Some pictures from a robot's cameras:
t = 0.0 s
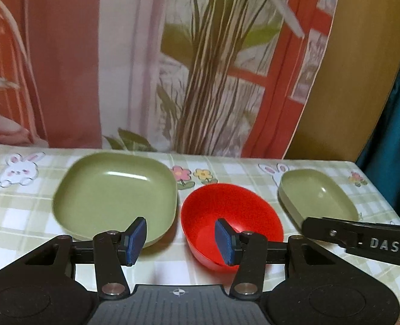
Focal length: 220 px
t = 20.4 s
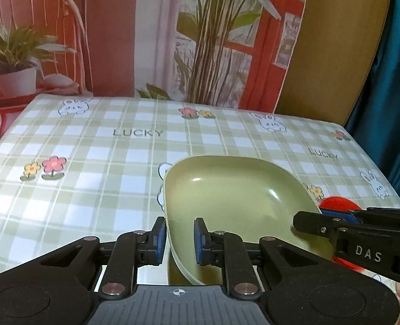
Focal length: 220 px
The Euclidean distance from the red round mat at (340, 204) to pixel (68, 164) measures 42.4 cm.
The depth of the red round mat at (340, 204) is 28.4 cm.
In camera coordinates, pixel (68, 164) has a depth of 31.1 cm.
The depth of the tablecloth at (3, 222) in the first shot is 19.9 cm.
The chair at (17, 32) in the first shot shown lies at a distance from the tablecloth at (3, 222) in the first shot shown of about 27.3 cm.
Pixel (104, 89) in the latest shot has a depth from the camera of 52.7 cm.
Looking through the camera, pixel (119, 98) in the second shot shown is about 51.3 cm away.
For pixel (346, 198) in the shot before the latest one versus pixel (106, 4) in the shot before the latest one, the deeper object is pixel (346, 198) in the shot before the latest one.
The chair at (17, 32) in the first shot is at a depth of 20.2 cm.
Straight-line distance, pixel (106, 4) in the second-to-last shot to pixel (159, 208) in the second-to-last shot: 28.8 cm.
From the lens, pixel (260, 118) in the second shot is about 54.5 cm away.
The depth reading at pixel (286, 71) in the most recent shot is 53.9 cm.
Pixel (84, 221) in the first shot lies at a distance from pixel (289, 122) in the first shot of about 41.5 cm.
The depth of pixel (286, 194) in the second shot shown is 21.9 cm.
